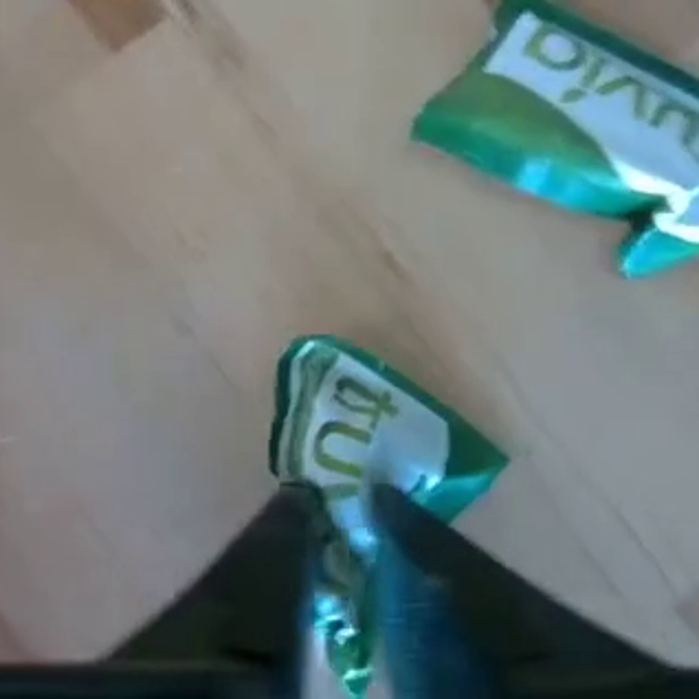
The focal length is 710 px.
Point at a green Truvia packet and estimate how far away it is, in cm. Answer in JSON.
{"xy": [570, 113], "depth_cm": 10.4}
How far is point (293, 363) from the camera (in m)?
0.107
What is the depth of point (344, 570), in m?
0.098
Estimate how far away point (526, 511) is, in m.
0.108
